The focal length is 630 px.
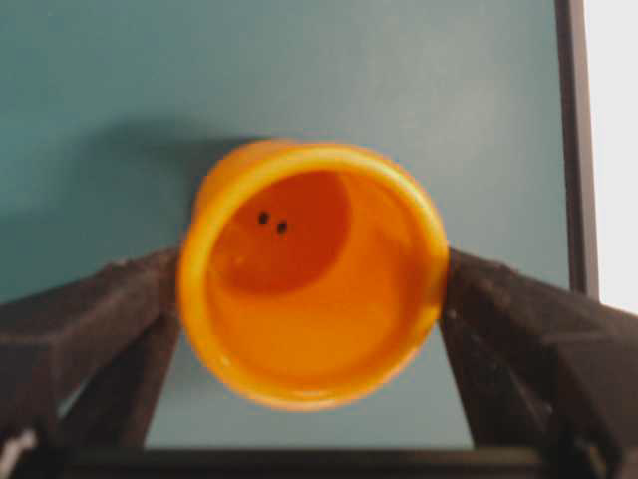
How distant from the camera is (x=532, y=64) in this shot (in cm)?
21.4

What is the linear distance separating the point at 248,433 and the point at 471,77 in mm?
142

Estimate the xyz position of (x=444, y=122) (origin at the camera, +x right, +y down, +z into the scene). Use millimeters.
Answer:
(45, -38, 210)

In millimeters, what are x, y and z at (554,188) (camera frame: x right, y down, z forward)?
(89, -17, 227)

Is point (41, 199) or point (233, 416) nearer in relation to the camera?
point (41, 199)

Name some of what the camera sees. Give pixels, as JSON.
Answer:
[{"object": "cup", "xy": [314, 289]}]

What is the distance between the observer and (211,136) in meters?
0.192

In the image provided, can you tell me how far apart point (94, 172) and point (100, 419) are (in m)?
0.092

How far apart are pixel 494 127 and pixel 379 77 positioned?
4.5 cm

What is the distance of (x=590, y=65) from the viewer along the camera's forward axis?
222 millimetres

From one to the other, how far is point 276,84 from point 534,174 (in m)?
0.098

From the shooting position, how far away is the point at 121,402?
117mm

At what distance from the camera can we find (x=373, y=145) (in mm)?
206

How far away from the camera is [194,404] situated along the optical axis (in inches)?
8.27

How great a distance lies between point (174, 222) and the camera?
195 millimetres

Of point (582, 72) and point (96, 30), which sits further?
point (582, 72)

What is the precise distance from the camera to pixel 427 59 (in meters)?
0.204

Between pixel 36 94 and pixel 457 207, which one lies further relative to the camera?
pixel 457 207
